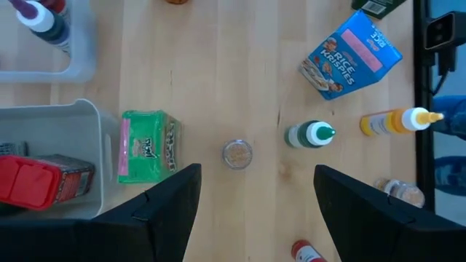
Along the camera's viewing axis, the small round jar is 29.6 cm out.
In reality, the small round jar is 3.8 cm wide.
